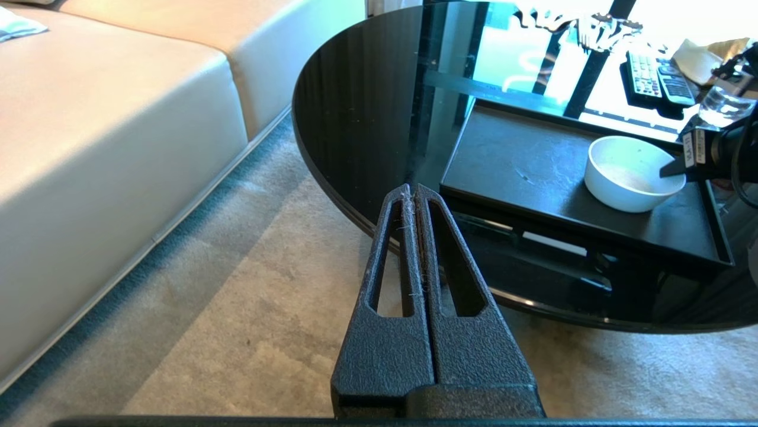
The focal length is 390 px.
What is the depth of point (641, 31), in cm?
92.5
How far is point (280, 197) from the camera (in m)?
1.13
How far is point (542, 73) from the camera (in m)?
0.78
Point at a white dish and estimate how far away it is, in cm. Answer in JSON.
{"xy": [617, 166], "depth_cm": 56.5}
